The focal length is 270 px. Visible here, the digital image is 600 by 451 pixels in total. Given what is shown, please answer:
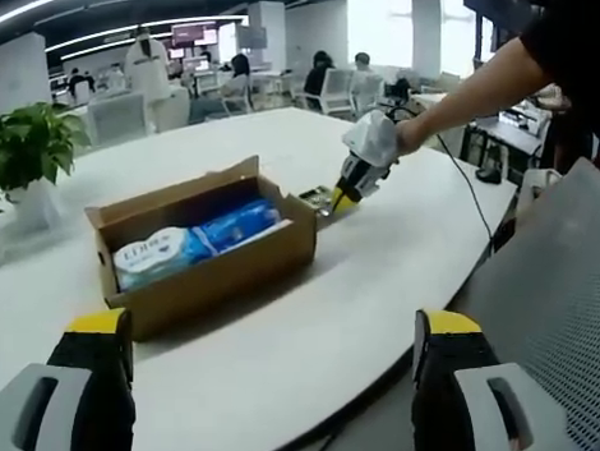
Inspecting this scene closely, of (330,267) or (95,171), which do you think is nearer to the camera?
(330,267)

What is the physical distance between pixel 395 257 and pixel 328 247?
0.368 ft

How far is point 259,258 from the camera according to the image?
1.117ft

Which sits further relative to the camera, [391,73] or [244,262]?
[391,73]

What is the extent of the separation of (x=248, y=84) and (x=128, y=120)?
72.74 inches

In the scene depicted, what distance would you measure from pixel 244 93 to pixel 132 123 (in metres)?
1.778

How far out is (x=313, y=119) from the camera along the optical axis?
3.735 ft

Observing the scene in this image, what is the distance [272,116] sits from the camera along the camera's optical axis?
1.185 m

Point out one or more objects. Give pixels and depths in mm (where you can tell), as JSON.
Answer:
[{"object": "tabletop", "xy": [270, 335], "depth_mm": 309}, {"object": "potted plant", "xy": [23, 157]}]

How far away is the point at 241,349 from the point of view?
0.954ft

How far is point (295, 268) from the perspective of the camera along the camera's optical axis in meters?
0.401

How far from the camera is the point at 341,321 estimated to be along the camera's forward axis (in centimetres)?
32.8

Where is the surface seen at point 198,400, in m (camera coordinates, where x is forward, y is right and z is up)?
(0.230, -0.100, -0.190)

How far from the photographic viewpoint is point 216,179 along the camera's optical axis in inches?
22.72

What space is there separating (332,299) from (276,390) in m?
0.146

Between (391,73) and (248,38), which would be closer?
(248,38)

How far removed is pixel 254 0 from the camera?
5.016 m

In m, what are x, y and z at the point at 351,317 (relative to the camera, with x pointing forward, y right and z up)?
(0.333, 0.068, -0.119)
